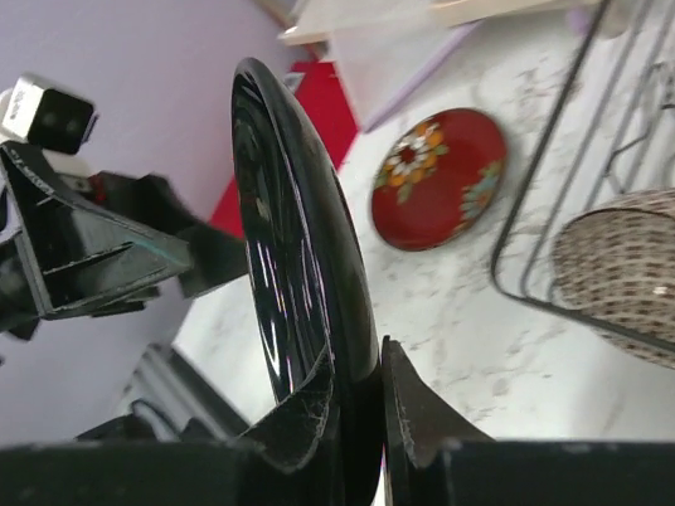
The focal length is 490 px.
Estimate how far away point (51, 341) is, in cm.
69.1
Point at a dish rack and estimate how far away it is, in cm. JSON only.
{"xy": [665, 105], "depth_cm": 38.0}
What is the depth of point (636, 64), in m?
0.409
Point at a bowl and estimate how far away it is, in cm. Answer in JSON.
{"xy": [640, 271], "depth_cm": 25.2}
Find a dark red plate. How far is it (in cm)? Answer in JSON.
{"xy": [441, 173], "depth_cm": 50.1}
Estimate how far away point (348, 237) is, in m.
0.111
